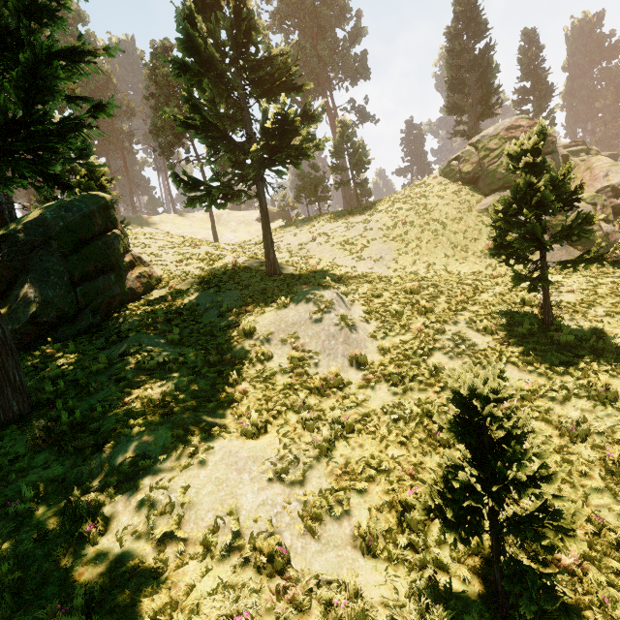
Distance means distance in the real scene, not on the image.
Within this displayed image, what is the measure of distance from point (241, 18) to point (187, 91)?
4.21 m

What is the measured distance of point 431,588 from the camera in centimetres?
454

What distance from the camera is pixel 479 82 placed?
96.5ft

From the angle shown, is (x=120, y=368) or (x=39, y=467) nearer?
(x=39, y=467)

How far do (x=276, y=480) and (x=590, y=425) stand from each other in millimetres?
7067

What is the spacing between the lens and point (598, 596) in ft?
15.1

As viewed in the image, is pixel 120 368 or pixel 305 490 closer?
pixel 305 490

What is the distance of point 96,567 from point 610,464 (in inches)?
362

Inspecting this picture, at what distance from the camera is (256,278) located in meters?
17.5

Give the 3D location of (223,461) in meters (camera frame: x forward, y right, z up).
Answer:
(6.16, -1.72, -3.01)

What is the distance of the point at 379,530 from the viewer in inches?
221

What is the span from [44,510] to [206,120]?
56.1 feet

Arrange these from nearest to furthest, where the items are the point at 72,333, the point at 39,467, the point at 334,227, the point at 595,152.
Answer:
the point at 39,467, the point at 72,333, the point at 334,227, the point at 595,152

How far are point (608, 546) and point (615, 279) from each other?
12247 mm

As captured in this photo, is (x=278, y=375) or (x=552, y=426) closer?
(x=552, y=426)

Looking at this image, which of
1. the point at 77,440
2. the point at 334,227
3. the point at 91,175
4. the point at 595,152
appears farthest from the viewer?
the point at 595,152

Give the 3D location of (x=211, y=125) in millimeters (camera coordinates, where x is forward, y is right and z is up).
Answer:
(15859, -5030, 9441)

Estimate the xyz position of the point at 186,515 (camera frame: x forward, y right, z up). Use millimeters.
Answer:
(5191, -2068, -3447)

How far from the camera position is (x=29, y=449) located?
6605 mm

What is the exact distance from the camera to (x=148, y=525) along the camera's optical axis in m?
5.04

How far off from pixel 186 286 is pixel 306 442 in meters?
13.1

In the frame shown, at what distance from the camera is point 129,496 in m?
5.53

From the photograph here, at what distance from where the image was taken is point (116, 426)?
6945mm
